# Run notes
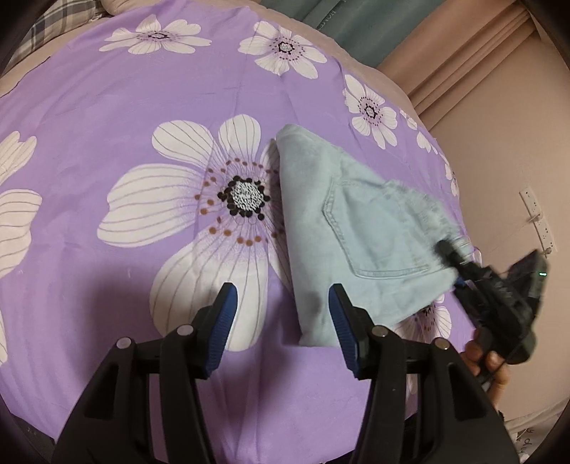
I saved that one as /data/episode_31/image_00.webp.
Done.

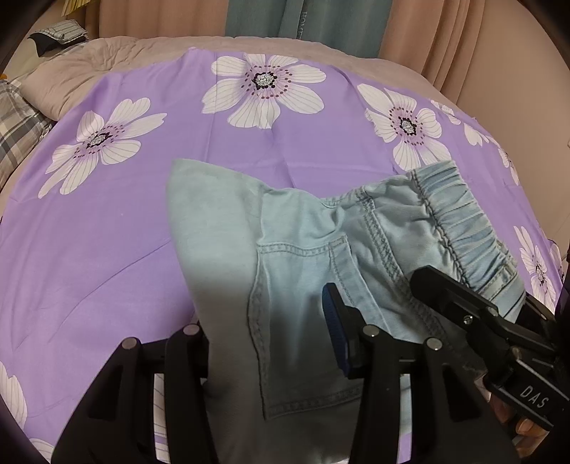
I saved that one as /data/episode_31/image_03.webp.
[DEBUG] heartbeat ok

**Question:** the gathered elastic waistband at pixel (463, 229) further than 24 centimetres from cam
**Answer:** No.

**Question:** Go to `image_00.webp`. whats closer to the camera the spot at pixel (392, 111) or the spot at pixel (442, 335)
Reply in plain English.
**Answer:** In the comparison between the spot at pixel (392, 111) and the spot at pixel (442, 335), the closer to the camera is the spot at pixel (442, 335).

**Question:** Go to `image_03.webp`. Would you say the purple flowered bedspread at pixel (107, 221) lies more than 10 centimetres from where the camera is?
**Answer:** Yes.

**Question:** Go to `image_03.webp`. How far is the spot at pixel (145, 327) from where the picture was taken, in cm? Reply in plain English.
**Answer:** From where the picture was taken, the spot at pixel (145, 327) is about 11.5 centimetres away.

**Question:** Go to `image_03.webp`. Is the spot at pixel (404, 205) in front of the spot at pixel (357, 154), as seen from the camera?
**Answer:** Yes.

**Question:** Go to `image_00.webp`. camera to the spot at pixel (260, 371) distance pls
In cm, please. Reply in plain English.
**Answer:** The spot at pixel (260, 371) has a depth from the camera of 12.3 centimetres.

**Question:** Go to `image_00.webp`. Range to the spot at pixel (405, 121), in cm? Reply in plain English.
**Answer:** Looking through the camera, the spot at pixel (405, 121) is about 56.8 centimetres away.

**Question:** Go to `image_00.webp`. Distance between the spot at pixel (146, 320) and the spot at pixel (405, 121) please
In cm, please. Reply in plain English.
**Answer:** The 3D distance between the spot at pixel (146, 320) and the spot at pixel (405, 121) comes to 78.0 centimetres.

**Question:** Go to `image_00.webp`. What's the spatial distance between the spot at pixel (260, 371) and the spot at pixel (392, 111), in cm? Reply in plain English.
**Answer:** The distance separating the spot at pixel (260, 371) and the spot at pixel (392, 111) is roughly 71.0 centimetres.

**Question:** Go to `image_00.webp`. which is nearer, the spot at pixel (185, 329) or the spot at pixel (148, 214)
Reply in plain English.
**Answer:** Of the spot at pixel (185, 329) and the spot at pixel (148, 214), the one in front from the camera's view is the spot at pixel (185, 329).

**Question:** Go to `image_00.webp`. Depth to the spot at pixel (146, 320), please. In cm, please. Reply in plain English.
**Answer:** Measured from the camera, the spot at pixel (146, 320) is 10.2 centimetres away.

